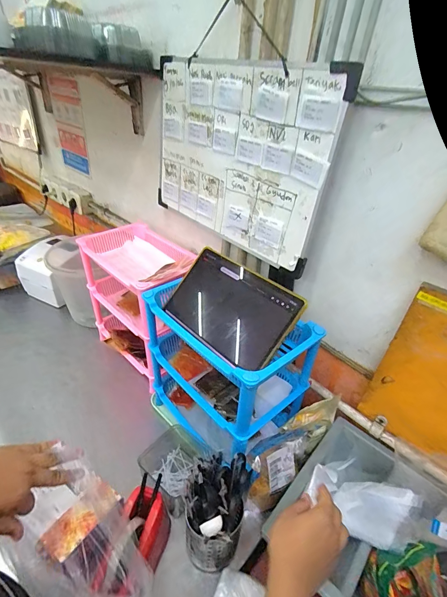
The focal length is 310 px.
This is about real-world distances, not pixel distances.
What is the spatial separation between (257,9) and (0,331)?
1.053 metres

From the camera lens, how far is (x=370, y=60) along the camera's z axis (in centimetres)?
45.5

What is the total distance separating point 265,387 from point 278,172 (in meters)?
0.431

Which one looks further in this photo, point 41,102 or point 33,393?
point 41,102

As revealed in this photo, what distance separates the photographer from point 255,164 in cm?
60.2

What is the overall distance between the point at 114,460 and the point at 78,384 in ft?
0.762

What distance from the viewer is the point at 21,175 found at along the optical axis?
166.0 cm

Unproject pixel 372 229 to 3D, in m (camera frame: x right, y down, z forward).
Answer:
(0.258, -0.120, 0.534)

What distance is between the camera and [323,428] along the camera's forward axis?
0.635m

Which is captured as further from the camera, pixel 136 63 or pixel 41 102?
pixel 41 102

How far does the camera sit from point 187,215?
793 millimetres

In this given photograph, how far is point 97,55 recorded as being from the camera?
2.109ft

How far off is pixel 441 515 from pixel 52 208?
1.716 metres

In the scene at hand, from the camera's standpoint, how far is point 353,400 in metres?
0.673

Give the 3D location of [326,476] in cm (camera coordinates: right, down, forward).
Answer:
(18.0, 31.1, 54.1)

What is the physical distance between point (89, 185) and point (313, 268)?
91.8cm

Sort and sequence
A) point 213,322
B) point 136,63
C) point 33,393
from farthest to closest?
point 33,393 > point 136,63 > point 213,322

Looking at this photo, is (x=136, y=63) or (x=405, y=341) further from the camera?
(x=136, y=63)

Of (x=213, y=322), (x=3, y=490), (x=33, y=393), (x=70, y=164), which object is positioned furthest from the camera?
(x=70, y=164)

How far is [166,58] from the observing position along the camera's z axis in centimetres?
68.9

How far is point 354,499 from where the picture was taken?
54.3 cm

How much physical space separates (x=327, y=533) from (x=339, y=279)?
0.409 metres

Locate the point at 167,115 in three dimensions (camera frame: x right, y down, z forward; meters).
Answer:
(-0.135, -0.436, 0.739)
